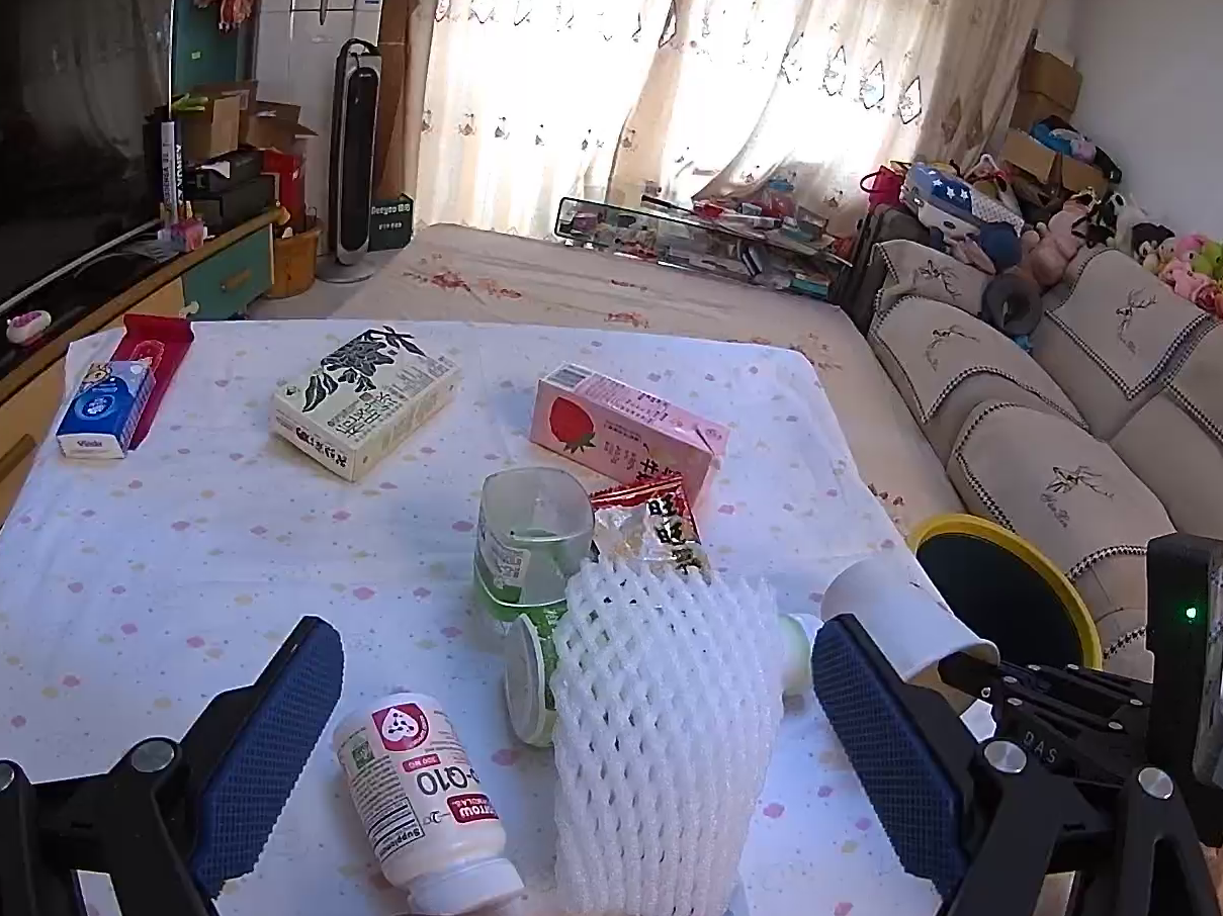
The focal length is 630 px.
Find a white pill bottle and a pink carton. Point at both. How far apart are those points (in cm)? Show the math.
White pill bottle: at (425, 807), depth ≈ 18.2 cm
Pink carton: at (627, 428), depth ≈ 39.1 cm
Difference in the image plane ≈ 16.1 cm
Depth difference = 39.1 - 18.2 = 20.9 cm
Distance = √(difference in the image plane² + depth difference²) = √(16.1² + 20.9²) = 26.4 cm
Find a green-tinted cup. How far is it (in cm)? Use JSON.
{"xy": [531, 544], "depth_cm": 26.1}
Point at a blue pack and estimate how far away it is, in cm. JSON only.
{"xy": [106, 407], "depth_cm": 33.6}
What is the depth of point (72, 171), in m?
1.20
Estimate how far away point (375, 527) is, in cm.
34.3
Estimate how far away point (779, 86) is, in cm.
235.0
